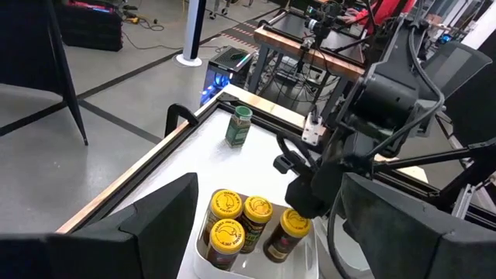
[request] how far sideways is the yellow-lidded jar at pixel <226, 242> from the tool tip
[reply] left: 0.043 meters
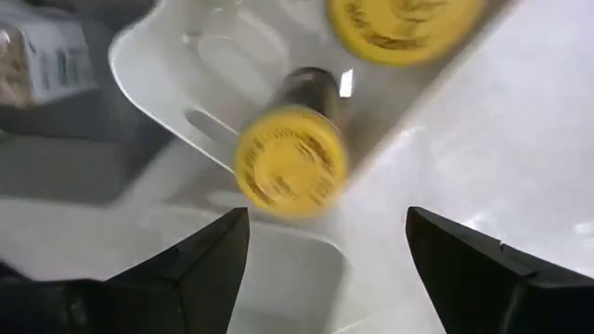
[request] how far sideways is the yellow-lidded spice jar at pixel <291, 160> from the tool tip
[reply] left: 0.015 meters
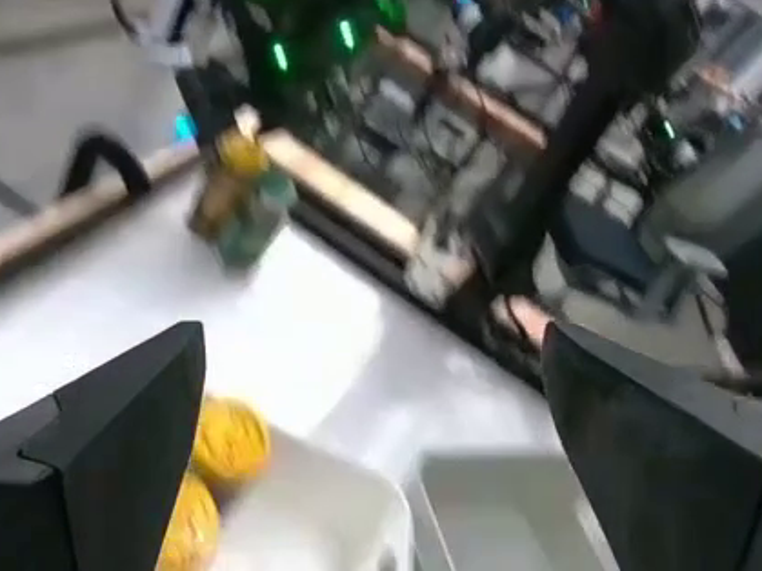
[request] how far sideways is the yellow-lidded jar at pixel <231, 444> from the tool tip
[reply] left: 0.063 meters
